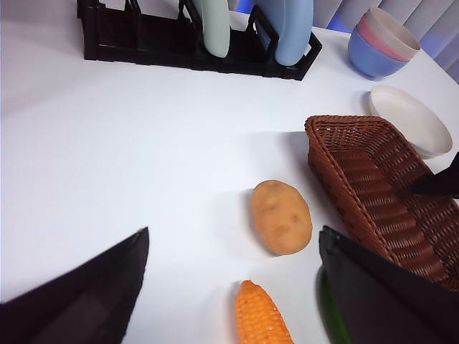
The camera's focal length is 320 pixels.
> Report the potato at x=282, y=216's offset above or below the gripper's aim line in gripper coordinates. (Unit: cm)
9.3 centimetres down
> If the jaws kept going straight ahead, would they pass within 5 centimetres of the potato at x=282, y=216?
nope
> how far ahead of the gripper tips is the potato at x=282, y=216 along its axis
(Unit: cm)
19.3 centimetres
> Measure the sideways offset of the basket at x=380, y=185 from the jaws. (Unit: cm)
22.5 centimetres to the right
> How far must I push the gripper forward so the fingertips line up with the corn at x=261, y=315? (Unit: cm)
10.4 centimetres
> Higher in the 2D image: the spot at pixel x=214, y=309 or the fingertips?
the fingertips
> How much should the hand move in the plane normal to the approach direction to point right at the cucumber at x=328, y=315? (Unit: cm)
9.7 centimetres to the right, then 18.6 centimetres down
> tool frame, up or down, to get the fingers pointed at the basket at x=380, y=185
down
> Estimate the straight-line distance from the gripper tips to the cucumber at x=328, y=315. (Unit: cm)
25.9 centimetres
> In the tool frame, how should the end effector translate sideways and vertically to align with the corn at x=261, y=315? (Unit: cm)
2.2 centimetres to the right, then 14.1 centimetres down
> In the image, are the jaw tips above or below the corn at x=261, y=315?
above
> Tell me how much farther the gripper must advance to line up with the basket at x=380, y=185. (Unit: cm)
35.2 centimetres
